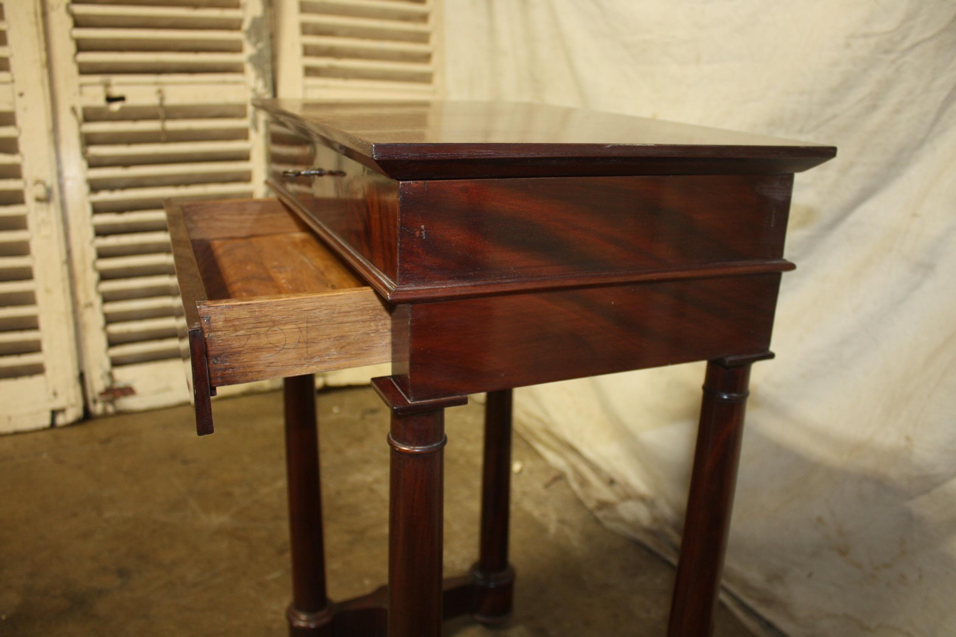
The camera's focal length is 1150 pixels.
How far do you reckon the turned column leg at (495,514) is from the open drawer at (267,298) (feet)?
2.1 ft
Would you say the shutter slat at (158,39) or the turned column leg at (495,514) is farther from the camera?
The shutter slat
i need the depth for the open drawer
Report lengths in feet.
3.3 ft
